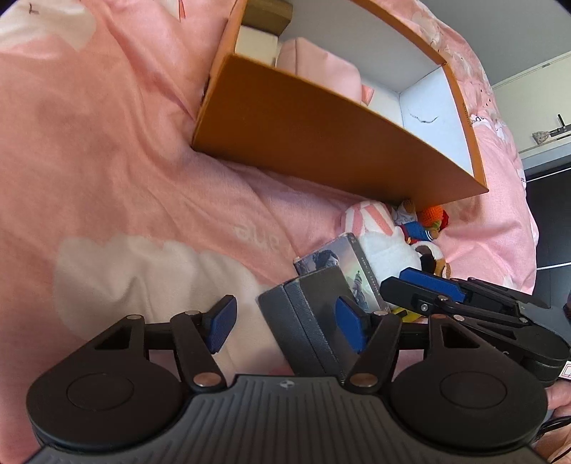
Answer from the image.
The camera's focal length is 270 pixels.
Between the pink quilt at column 107, row 160 and the surface at column 383, row 450, the one more in the foreground is the surface at column 383, row 450.
The distance between the lens and the surface at column 471, row 271 is 30.1 cm.
Comparing how far the surface at column 135, row 272 and the surface at column 383, row 282 are from the camera, the nearer is the surface at column 135, row 272.
In this image, the depth of the surface at column 350, row 32 is roughly 27.0 cm.
The camera's distance to the surface at column 484, row 226 is greater than its distance to the surface at column 177, row 132 by 12.5 cm.
